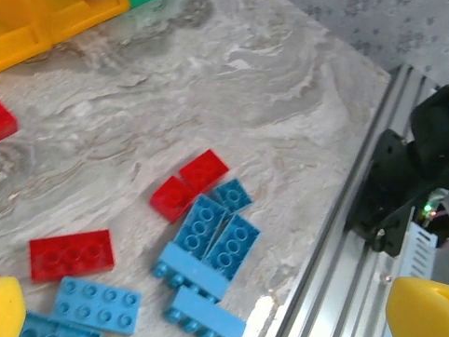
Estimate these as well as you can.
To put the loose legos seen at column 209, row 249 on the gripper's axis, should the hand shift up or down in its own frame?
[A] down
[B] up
A
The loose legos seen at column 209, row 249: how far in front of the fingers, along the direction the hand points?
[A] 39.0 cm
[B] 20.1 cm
B
